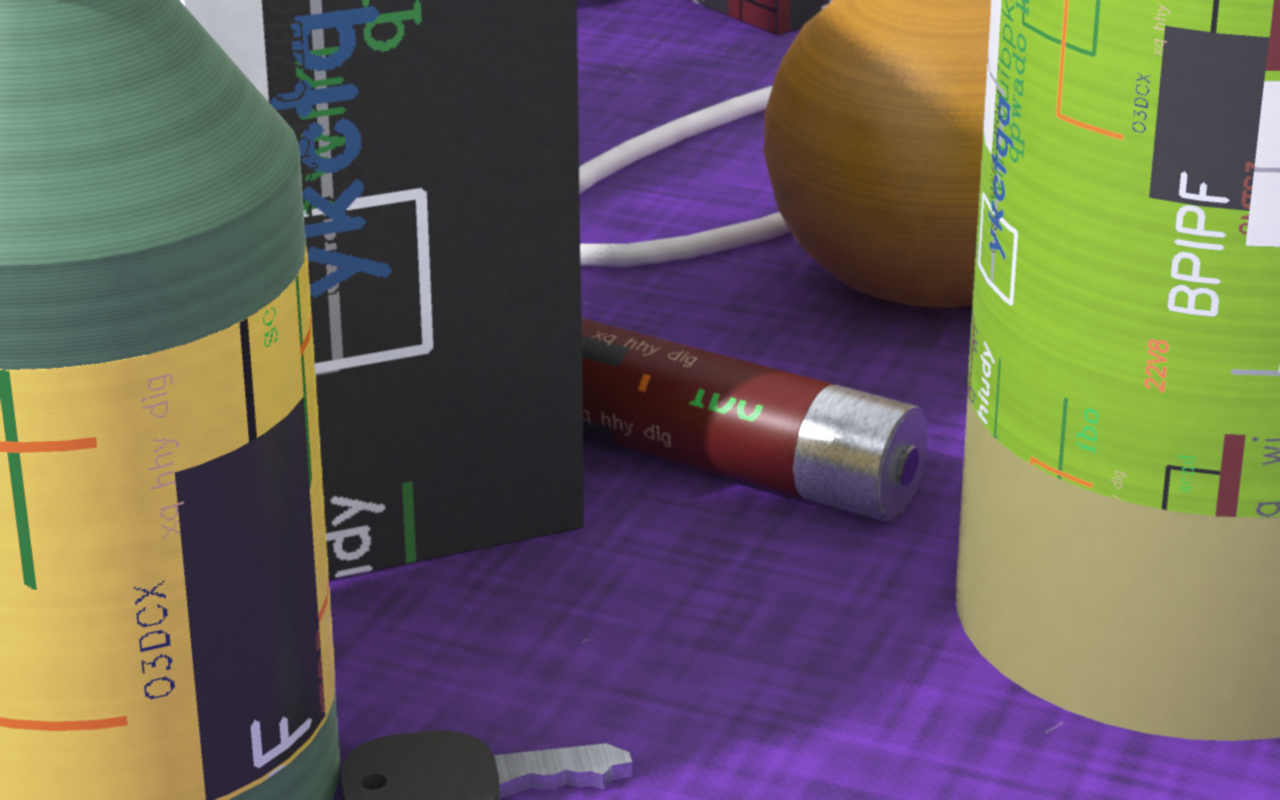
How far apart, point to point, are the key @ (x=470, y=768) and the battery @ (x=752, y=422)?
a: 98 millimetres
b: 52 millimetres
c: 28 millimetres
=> a
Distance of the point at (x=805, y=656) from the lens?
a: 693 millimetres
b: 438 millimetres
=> b
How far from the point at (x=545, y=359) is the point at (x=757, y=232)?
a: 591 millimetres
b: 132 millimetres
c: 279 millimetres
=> b
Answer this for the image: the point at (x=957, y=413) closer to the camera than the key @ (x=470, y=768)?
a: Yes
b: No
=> b
